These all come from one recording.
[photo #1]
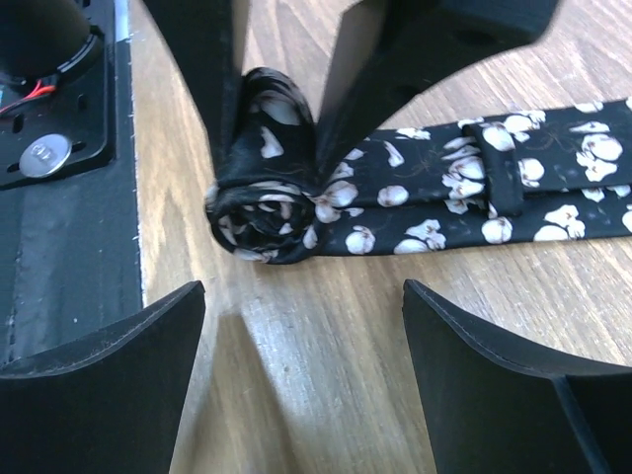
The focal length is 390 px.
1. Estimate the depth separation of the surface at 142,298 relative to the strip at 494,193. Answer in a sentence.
Behind the strip at 494,193, at a greater camera distance, sits the surface at 142,298, by 2.3 centimeters.
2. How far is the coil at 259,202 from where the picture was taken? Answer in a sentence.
The coil at 259,202 appears at a camera distance of 13.2 centimeters.
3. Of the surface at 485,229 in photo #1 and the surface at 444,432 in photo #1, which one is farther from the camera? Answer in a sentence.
Seen from the camera, of the surface at 444,432 in photo #1 and the surface at 485,229 in photo #1 the further one is the surface at 485,229 in photo #1.
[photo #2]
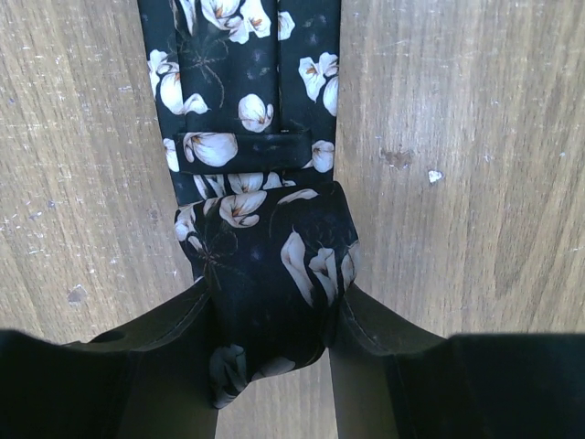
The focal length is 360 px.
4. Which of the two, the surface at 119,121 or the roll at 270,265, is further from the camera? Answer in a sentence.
Comparing the surface at 119,121 with the roll at 270,265, the object at greater depth is the surface at 119,121.
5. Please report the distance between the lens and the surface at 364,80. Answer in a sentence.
The surface at 364,80 is at a depth of 12.5 centimeters.
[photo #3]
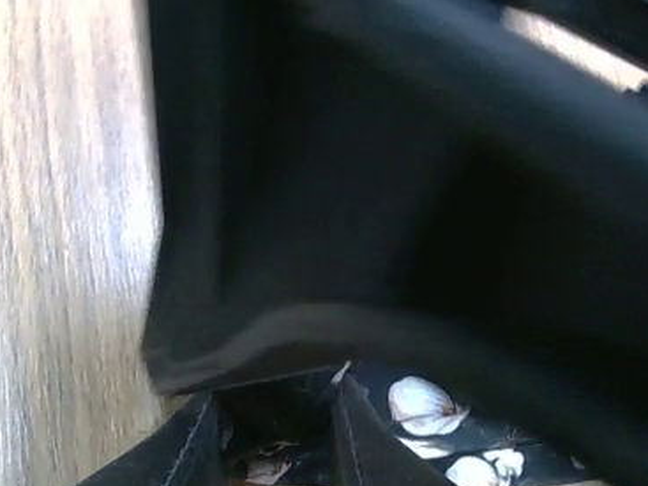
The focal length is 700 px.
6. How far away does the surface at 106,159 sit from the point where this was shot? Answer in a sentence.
The surface at 106,159 has a depth from the camera of 16.5 centimeters.
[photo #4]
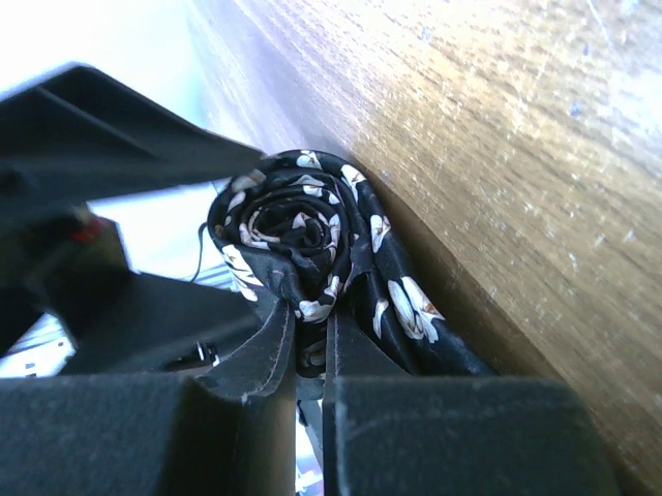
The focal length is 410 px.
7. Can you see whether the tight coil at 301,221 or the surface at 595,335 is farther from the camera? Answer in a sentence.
Of the tight coil at 301,221 and the surface at 595,335, the one with the larger depth is the tight coil at 301,221.
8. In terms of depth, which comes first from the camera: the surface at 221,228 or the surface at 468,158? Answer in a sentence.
Of the two, the surface at 221,228 and the surface at 468,158, the one nearest the camera is the surface at 468,158.
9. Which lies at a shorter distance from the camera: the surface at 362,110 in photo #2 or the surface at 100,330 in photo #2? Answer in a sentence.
From the camera's viewpoint, the closer of the surface at 362,110 in photo #2 and the surface at 100,330 in photo #2 is the surface at 362,110 in photo #2.
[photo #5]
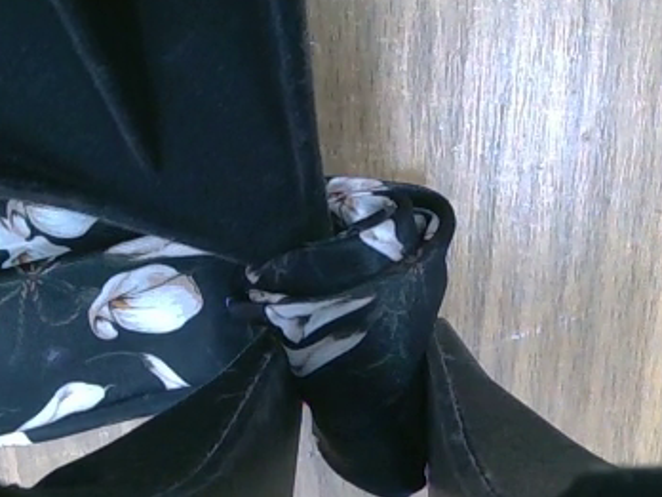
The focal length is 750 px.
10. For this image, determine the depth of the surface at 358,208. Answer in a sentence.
The depth of the surface at 358,208 is 12.5 centimeters.
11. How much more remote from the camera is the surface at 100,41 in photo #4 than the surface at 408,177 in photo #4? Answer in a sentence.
Along the optical axis, the surface at 100,41 in photo #4 is offset behind the surface at 408,177 in photo #4 by 33.9 centimeters.
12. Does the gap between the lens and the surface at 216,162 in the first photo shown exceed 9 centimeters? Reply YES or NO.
YES
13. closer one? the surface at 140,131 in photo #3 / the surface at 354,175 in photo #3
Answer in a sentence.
Of the surface at 140,131 in photo #3 and the surface at 354,175 in photo #3, the one in front from the camera's view is the surface at 354,175 in photo #3.
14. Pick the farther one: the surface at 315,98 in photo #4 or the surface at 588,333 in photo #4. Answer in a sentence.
Comparing the surface at 588,333 in photo #4 and the surface at 315,98 in photo #4, the more distant object is the surface at 315,98 in photo #4.
